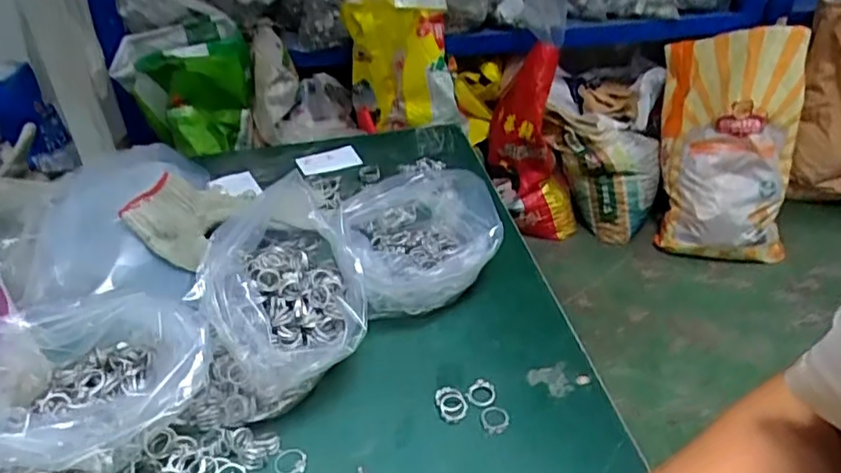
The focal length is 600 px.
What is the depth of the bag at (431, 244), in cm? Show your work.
Edge pixels: (356, 265), (500, 219)
Real size ~ 13.9 cm
Size in the image = sqrt((500 - 356)**2 + (265 - 219)**2) = 151 px
Distance = focal length * real size / size in the image = 600 * 13.9 / 151 = 55.2 cm
